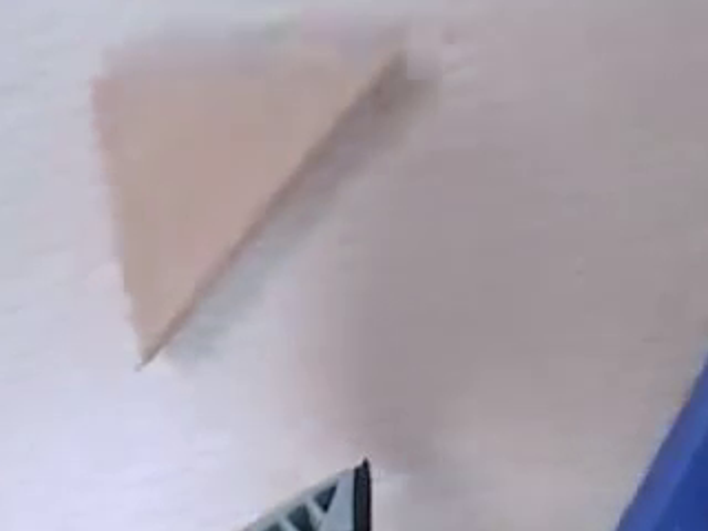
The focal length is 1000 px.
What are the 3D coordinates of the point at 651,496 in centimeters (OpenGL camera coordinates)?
(3.6, -2.8, -12.0)

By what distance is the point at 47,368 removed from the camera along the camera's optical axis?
0.413 feet

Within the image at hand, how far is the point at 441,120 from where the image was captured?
0.113 metres

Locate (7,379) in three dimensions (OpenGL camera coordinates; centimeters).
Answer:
(-4.3, -1.4, -12.7)

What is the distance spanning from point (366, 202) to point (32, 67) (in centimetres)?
4.0

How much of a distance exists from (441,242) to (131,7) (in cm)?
4.2

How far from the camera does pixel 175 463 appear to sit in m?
0.127

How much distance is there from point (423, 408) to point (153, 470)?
3.5 cm

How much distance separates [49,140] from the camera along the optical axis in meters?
0.119

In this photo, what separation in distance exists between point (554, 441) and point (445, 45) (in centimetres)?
4.9

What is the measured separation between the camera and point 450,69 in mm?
112

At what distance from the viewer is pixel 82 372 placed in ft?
0.412

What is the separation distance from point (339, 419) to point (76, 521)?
0.038 metres

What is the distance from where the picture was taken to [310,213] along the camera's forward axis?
0.385ft

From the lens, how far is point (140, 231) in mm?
118

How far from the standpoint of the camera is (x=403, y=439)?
0.404 ft

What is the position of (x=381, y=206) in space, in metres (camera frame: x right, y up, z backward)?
(0.003, 0.007, -0.116)
